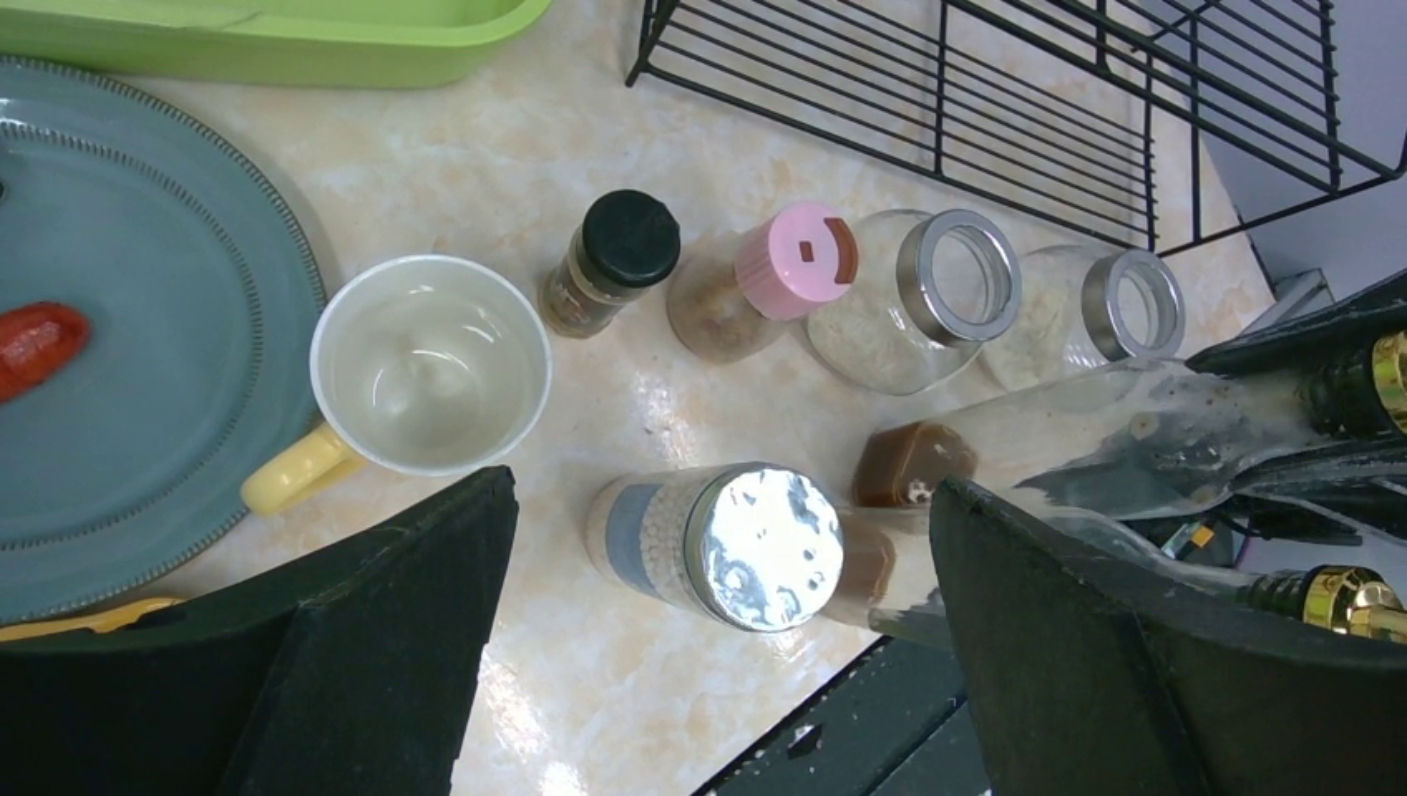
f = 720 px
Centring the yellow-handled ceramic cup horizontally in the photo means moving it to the right.
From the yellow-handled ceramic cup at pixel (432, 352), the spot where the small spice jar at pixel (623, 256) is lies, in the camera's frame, 10 cm right, 3 cm up and 6 cm back.
